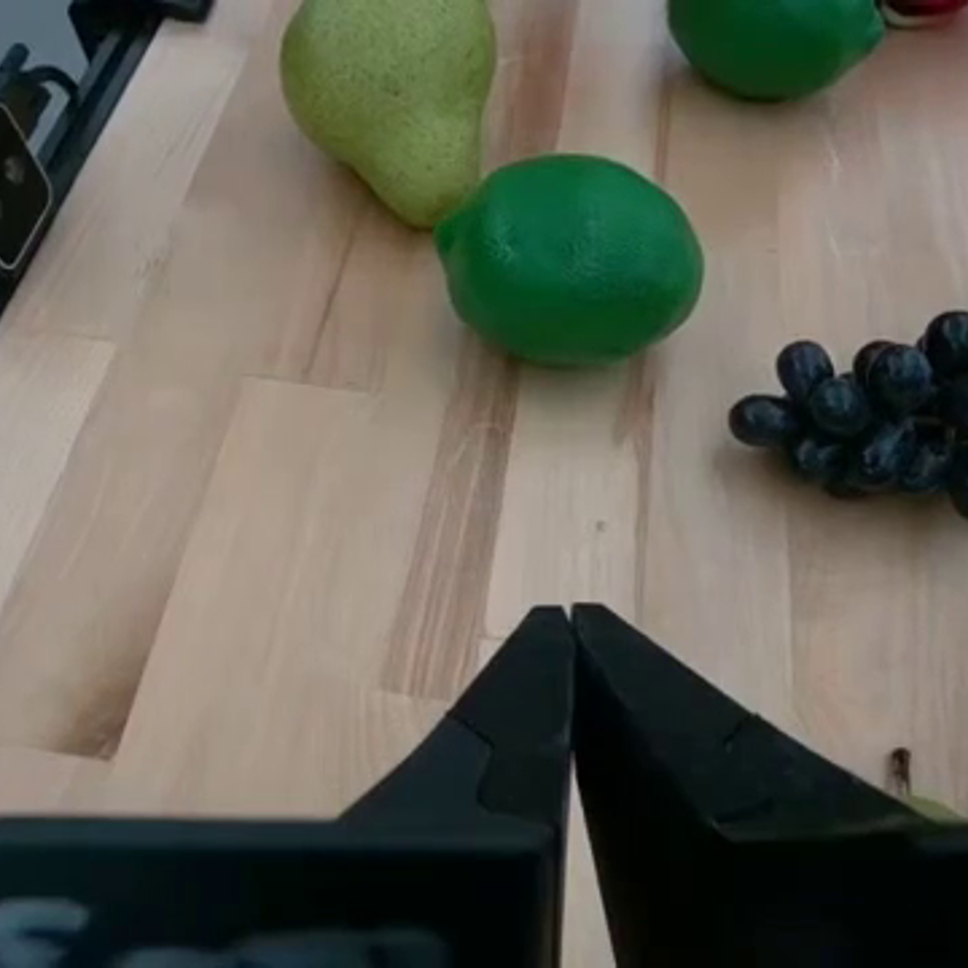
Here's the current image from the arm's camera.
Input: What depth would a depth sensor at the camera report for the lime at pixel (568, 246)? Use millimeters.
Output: ~261 mm
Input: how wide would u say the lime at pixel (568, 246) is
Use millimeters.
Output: ~82 mm
